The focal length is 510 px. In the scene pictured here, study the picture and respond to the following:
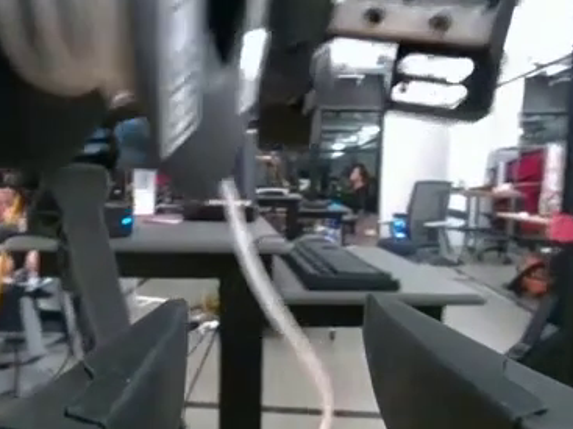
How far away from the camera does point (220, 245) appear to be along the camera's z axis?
0.823 meters

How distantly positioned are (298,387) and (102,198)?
91.90 inches

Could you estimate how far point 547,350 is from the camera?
0.394 metres

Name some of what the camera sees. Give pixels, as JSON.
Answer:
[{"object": "strand", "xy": [274, 304]}, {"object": "coil", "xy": [63, 7]}]

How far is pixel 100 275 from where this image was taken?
467 millimetres

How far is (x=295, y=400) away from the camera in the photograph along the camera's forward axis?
97.56 inches

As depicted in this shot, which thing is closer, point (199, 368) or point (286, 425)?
point (286, 425)

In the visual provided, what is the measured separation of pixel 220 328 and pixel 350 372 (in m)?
2.241

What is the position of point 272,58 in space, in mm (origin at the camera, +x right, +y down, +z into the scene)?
(-5, -48, 158)

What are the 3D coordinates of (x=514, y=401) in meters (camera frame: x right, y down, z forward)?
(0.027, 0.023, 0.063)

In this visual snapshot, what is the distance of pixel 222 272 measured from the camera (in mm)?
817

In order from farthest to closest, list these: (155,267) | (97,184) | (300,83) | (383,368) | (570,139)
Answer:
1. (155,267)
2. (97,184)
3. (570,139)
4. (300,83)
5. (383,368)

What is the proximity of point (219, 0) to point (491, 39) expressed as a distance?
0.347 feet

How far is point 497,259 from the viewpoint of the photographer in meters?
5.538

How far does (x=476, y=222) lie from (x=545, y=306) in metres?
5.158

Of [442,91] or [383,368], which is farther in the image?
[442,91]

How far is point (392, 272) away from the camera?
3.087 feet

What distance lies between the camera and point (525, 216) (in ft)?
17.428
